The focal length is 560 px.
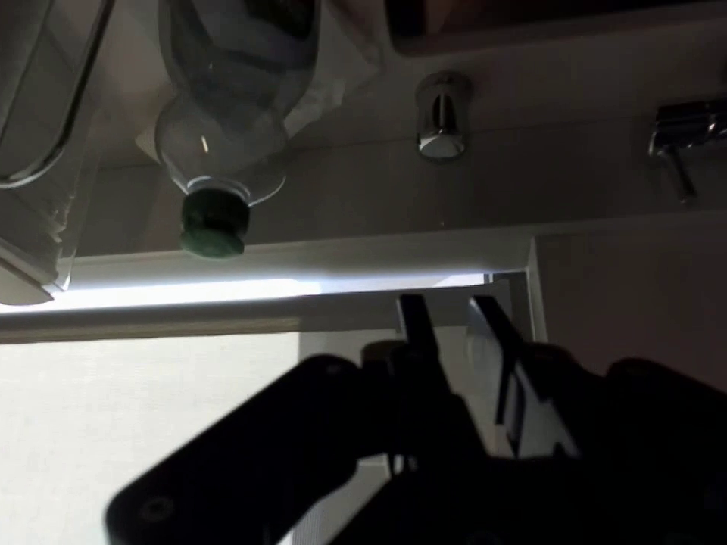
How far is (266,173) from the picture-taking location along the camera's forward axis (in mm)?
259

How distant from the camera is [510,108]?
50.2 centimetres

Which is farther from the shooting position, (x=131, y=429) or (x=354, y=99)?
(x=131, y=429)

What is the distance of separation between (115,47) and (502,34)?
1.016 ft

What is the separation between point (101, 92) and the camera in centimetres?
48.7

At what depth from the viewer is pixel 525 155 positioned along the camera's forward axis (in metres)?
0.515

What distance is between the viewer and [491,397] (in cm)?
14.8

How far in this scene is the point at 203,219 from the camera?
0.764 feet

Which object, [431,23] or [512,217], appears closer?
[431,23]

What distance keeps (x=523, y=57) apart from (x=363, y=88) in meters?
0.132

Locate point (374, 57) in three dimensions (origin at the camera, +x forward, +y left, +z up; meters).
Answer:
(0.424, -0.008, 0.164)

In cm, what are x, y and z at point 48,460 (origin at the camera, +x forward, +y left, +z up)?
(58.2, 33.7, -20.1)

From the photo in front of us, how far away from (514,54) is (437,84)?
0.210 feet

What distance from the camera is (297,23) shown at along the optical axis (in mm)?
285

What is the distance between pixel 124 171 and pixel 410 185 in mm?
303

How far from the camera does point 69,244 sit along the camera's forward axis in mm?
445

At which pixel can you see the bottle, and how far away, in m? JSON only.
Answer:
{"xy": [228, 98], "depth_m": 0.250}
